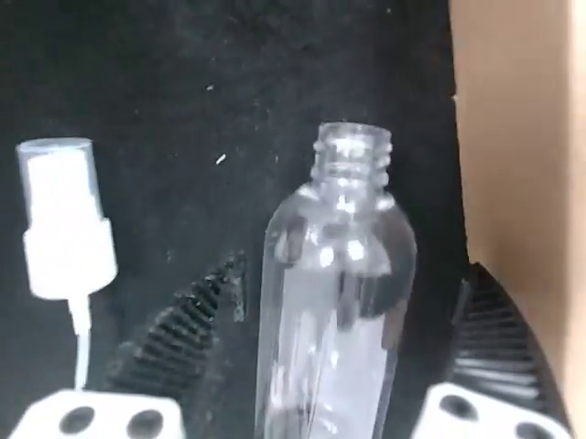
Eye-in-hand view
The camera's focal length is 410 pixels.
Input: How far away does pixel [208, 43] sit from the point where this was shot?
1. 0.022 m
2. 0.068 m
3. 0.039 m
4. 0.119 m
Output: 4
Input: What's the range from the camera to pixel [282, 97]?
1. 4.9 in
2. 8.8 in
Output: 1
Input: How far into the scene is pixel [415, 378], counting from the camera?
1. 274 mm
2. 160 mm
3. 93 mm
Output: 2
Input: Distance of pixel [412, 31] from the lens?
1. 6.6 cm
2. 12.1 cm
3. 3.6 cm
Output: 2
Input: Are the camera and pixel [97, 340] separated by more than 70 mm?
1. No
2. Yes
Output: 2
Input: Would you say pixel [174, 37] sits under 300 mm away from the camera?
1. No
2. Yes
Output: 2
